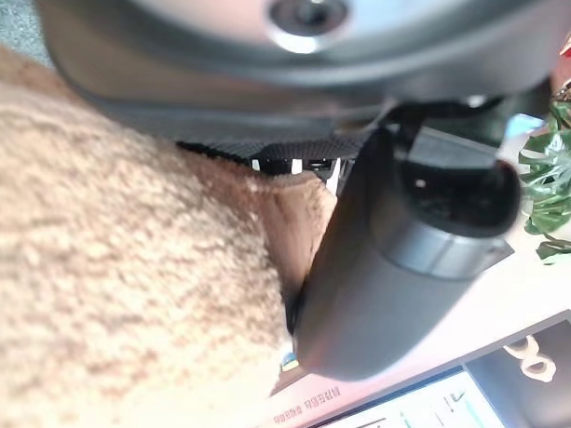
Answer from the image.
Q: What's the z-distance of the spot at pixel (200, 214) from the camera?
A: The camera is 78 mm from the spot at pixel (200, 214).
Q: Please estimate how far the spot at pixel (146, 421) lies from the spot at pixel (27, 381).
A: ~28 mm
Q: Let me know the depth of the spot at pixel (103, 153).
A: The camera is 67 mm from the spot at pixel (103, 153).
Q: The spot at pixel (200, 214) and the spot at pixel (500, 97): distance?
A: I get 71 mm.
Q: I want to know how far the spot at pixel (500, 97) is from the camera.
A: Somewhere near 49 mm.
